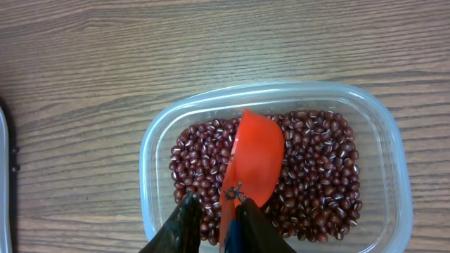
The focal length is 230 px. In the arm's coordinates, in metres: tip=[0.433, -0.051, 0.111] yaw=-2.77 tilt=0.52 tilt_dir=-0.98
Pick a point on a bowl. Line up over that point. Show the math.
Bowl: pixel (169, 123)
Where the gripper would land: (238, 173)
Error right in the image ≈ -0.041 m
Error up in the image ≈ 0.040 m
Image right, in the arm's axes = (cos(yaw), sin(yaw)) = (cos(-2.77), sin(-2.77)) = (-0.932, -0.363)
Image up, in the arm's axes = (-sin(yaw), cos(yaw)) = (0.363, -0.932)
Move = error right × image right + error up × image up = -0.041 × (-0.932, -0.363) + 0.040 × (0.363, -0.932) = (0.053, -0.022) m
Target = tip + move = (0.433, -0.051) + (0.053, -0.022) = (0.486, -0.073) m
Length of the move = √(0.053² + (-0.022)²) = 0.057 m
Lined up already (within 0.02 m)? 0.057 ≥ 0.02, so no
